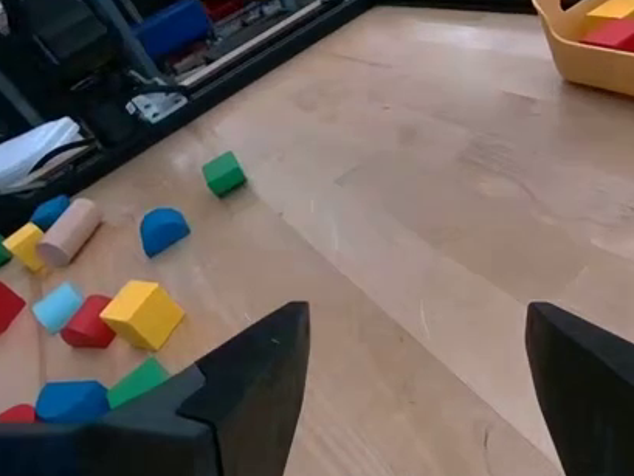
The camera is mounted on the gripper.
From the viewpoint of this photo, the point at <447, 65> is 44 cm away.
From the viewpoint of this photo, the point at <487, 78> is 39 cm away.
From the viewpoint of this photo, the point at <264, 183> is 42 cm away.
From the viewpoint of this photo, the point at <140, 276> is 40 cm away.
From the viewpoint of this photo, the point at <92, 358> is 34 cm away.
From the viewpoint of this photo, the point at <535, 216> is 26 cm away.
